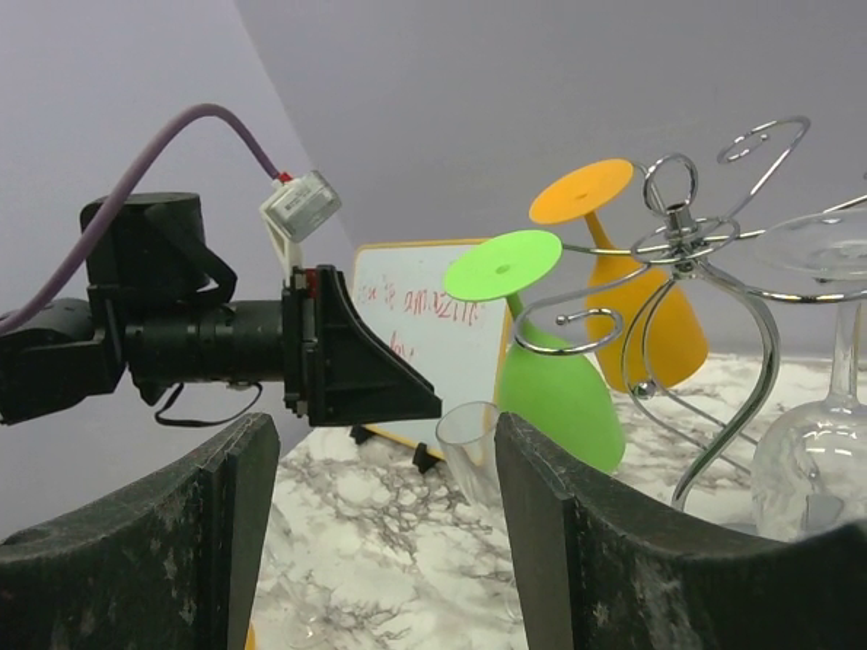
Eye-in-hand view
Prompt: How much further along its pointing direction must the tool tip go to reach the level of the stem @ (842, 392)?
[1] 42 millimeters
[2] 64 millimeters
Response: 2

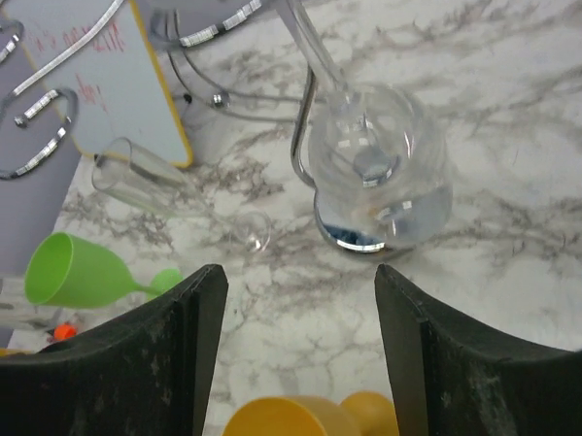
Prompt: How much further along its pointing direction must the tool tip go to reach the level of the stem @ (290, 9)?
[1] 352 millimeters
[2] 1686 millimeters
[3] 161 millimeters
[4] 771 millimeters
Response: 3

